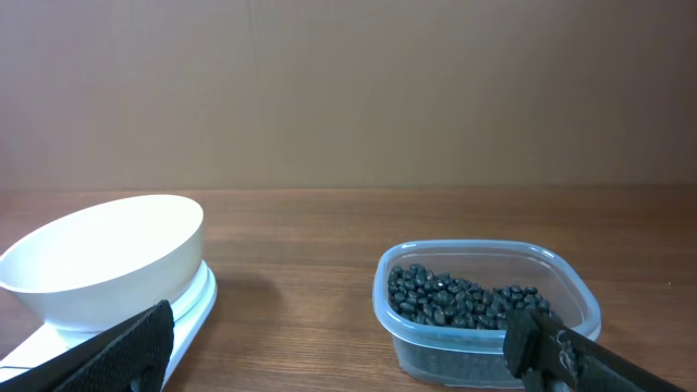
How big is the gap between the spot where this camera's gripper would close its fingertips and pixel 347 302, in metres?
0.287

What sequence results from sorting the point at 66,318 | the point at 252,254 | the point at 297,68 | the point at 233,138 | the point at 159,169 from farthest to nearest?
the point at 159,169
the point at 233,138
the point at 297,68
the point at 252,254
the point at 66,318

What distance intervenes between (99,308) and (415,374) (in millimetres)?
249

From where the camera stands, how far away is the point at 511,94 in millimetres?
537

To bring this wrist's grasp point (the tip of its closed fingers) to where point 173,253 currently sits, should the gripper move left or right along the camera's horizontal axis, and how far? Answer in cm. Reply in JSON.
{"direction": "left", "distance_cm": 14.3}

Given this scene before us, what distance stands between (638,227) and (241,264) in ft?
1.709

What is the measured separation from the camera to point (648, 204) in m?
0.513

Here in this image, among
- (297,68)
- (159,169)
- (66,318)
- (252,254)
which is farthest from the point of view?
(159,169)

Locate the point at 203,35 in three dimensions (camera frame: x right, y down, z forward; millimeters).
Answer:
(-227, -255, 560)

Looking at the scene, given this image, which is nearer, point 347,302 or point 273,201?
point 347,302

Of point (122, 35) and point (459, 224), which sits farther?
point (122, 35)

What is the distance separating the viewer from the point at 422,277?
1.009ft

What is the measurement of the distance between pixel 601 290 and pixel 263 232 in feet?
1.363

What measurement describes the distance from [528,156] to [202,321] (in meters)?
0.531

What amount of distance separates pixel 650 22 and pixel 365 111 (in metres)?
0.407

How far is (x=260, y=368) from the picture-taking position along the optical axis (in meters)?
0.304

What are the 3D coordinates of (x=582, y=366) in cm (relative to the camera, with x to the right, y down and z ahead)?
(4.6, 3.3, 6.8)

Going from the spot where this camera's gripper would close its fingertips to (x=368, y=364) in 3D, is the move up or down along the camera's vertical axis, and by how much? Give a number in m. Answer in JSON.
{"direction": "down", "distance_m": 0.109}

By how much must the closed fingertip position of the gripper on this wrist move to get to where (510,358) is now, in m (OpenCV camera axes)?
(0.045, 0.010, 0.000)

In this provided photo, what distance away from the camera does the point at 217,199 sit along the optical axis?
628mm

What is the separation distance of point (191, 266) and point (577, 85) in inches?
22.53

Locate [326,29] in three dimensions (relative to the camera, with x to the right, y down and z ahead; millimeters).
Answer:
(-29, -250, 533)

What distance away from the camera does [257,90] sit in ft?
1.929

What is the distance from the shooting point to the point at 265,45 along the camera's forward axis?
55.4cm

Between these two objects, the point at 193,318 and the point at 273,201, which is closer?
the point at 193,318

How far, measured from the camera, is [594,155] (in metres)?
0.560

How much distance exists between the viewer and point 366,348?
0.314 m
